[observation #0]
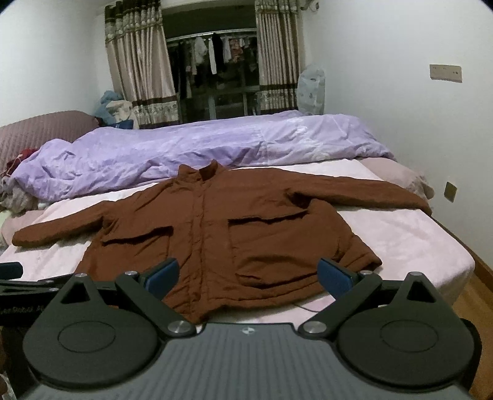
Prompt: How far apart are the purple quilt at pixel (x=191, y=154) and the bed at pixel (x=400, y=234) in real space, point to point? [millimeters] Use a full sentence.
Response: In the real scene, the purple quilt at pixel (x=191, y=154) and the bed at pixel (x=400, y=234) are separated by 754 mm, point to point.

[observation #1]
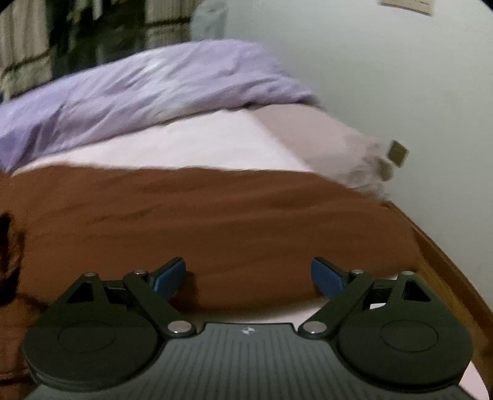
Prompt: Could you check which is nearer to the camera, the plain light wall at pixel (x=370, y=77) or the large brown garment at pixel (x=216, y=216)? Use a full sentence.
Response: Comparing the plain light wall at pixel (x=370, y=77) with the large brown garment at pixel (x=216, y=216), the nearer to the camera is the large brown garment.

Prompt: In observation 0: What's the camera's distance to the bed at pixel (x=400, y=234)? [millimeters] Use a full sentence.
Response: The camera sees the bed at pixel (x=400, y=234) at a depth of 410 mm.

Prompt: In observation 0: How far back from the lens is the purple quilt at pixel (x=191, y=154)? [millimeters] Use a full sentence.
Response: The scene depth at the purple quilt at pixel (x=191, y=154) is 852 mm.

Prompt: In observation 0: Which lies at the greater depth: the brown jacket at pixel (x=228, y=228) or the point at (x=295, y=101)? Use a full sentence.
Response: Comparing how far the brown jacket at pixel (x=228, y=228) and the point at (x=295, y=101) are from the camera, the farther is the point at (x=295, y=101).

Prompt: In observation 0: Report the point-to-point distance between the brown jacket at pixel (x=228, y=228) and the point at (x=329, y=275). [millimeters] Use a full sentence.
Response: Measured point to point, the brown jacket at pixel (x=228, y=228) and the point at (x=329, y=275) are 368 mm apart.

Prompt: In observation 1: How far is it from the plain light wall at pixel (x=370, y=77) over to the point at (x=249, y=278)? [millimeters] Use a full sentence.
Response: Taking depth into account, the plain light wall at pixel (x=370, y=77) and the point at (x=249, y=278) are 1008 mm apart.

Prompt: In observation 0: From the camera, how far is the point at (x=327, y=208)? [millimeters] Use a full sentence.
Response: In camera coordinates, the point at (x=327, y=208) has a depth of 468 mm.

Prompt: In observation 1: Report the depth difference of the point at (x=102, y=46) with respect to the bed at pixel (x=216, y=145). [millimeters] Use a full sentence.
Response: Behind the bed at pixel (x=216, y=145), at a greater camera distance, sits the point at (x=102, y=46), by 1676 mm.

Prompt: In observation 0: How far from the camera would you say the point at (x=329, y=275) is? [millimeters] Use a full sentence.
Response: The camera sees the point at (x=329, y=275) at a depth of 112 mm.

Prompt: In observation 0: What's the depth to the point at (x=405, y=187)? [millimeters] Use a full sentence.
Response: The scene depth at the point at (x=405, y=187) is 657 mm.

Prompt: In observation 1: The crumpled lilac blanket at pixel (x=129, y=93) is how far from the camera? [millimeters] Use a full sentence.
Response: Along the camera's viewing axis, the crumpled lilac blanket at pixel (x=129, y=93) is 367 mm out.

